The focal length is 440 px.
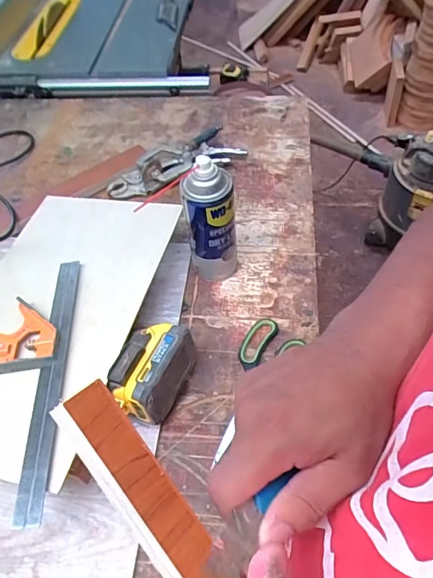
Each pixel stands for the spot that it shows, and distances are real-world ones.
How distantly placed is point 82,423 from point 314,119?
90.54 inches

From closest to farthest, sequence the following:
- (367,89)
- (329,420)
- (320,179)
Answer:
(329,420) → (320,179) → (367,89)

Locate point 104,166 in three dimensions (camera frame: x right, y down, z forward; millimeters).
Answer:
(-199, -219, 789)

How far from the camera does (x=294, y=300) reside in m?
0.61

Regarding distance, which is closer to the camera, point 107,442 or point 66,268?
point 107,442

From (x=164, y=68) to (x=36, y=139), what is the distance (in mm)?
320

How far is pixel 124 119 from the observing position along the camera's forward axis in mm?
888

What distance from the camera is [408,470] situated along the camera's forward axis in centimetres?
20.2

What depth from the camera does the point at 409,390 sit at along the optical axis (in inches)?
9.00

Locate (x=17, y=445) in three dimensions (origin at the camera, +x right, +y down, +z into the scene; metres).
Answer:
(-0.199, 0.157, 0.443)

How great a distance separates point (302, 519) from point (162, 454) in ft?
1.03

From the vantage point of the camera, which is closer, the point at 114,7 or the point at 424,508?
the point at 424,508

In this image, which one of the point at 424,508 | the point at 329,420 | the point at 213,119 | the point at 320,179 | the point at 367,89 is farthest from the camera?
the point at 367,89

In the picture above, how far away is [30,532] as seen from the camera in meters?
0.46

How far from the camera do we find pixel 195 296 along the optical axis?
24.52 inches

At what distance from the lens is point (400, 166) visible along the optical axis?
1507 millimetres

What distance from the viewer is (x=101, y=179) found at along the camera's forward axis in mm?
773

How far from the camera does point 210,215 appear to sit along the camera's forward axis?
530 mm

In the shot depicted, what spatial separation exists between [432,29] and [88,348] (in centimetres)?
226.3

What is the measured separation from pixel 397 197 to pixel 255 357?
116.8 cm

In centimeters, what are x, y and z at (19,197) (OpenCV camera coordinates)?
(-34.4, -15.9, 77.4)

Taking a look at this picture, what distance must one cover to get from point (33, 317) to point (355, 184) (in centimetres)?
176.4
